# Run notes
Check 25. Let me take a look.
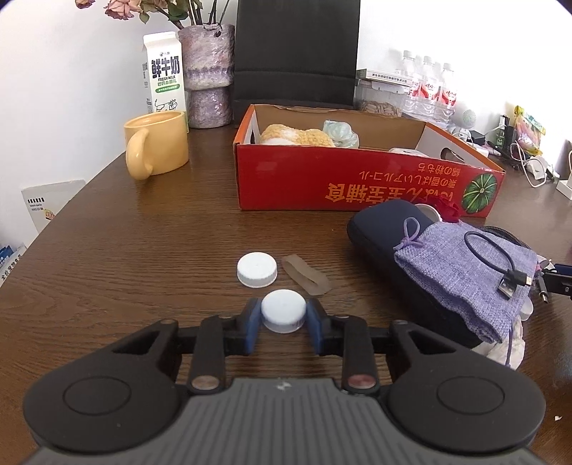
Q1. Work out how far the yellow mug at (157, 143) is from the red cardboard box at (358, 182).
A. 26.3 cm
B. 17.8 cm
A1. A

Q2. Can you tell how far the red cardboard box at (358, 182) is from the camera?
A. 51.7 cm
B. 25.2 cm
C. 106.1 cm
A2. B

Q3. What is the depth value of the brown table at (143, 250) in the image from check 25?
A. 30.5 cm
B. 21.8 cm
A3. B

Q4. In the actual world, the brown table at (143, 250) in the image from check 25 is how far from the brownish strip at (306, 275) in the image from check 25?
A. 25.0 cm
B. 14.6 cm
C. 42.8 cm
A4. B

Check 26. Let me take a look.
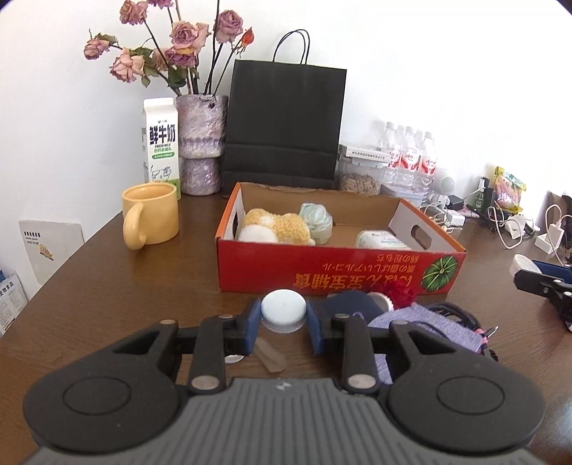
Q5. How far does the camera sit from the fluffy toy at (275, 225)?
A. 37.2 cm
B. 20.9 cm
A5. A

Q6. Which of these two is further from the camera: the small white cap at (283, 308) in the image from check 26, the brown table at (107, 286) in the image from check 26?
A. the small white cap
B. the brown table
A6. B

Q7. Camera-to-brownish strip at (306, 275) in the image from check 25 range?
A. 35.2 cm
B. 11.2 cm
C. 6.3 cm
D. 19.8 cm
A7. D

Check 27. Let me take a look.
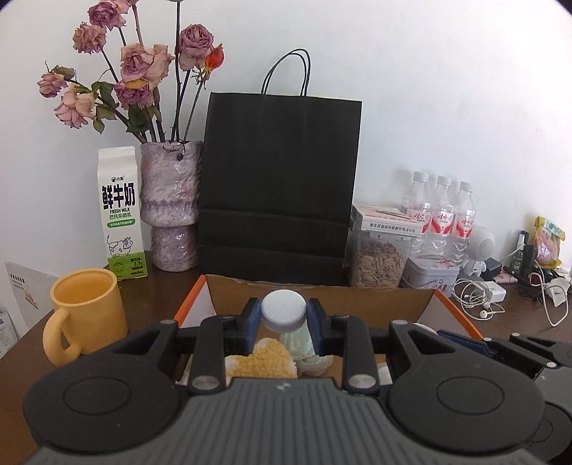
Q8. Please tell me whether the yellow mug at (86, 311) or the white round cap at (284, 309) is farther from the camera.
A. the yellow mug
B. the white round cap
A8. A

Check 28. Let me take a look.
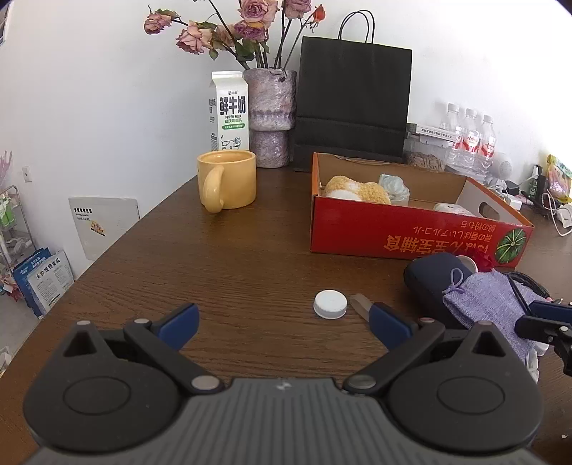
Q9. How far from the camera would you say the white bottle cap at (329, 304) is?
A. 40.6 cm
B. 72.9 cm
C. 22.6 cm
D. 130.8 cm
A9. C

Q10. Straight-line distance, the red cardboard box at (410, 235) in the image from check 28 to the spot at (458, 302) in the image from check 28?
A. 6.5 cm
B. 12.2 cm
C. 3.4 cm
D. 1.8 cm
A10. B

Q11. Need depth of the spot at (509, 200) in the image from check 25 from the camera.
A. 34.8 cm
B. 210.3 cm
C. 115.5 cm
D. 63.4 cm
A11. A

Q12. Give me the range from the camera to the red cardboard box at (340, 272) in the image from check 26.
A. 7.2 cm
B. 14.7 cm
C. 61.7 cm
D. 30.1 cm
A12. D

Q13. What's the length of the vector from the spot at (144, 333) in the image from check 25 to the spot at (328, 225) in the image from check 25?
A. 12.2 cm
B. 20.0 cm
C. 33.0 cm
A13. B

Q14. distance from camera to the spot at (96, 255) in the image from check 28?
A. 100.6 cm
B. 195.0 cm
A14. A

